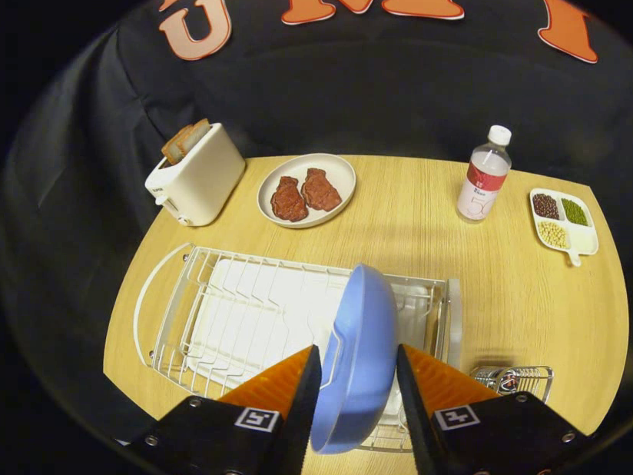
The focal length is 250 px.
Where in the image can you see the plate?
(358, 354)

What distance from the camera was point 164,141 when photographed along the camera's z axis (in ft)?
2.50

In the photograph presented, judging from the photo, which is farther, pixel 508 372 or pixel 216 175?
pixel 216 175

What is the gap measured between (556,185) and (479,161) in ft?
1.02

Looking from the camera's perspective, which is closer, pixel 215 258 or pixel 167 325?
pixel 167 325

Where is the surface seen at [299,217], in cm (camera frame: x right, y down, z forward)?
(-3.1, -4.0, 44.7)

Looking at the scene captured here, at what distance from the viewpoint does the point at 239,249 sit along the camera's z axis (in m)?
0.46

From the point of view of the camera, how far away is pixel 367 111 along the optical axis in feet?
1.61

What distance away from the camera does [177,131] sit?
0.75 meters

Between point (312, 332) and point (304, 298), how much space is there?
58 millimetres

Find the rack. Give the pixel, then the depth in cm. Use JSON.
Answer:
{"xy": [226, 320], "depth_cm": 36.6}

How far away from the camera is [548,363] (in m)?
0.19

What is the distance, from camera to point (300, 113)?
1.835 feet

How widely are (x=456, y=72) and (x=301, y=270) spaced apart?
50.2cm

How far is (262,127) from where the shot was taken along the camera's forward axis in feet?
2.12

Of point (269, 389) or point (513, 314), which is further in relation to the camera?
point (513, 314)

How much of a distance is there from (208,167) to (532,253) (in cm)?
62.9

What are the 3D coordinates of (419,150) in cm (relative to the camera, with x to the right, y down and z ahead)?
(23.7, -24.1, 52.8)

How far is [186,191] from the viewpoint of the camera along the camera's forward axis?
42.9cm
